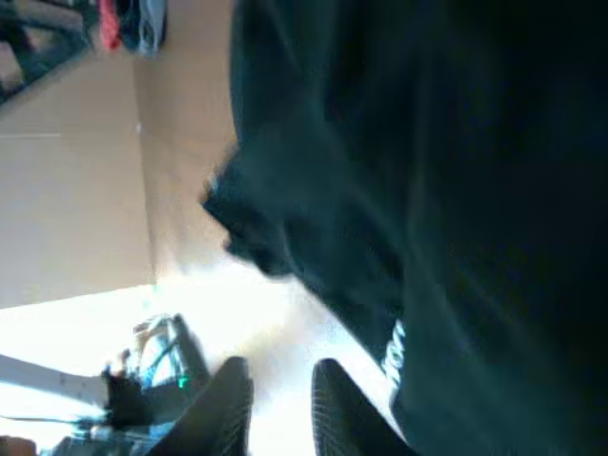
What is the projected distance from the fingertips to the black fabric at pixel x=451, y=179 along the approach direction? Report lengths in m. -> 0.029m along the approach axis.
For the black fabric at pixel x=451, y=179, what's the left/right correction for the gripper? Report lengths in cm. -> My estimate is 4.4cm right.
